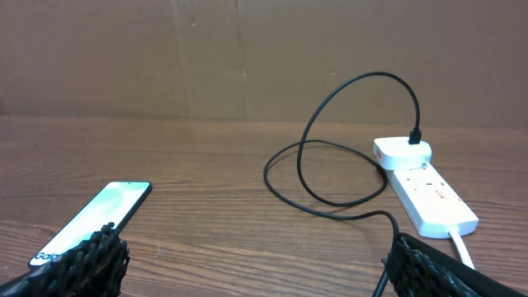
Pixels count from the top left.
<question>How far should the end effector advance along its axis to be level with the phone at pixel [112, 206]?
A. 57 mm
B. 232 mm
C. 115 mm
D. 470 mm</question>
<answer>B.</answer>
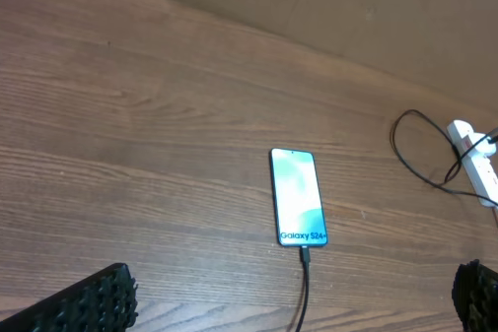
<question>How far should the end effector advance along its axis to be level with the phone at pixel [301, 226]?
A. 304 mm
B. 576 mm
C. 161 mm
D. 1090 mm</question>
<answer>A.</answer>
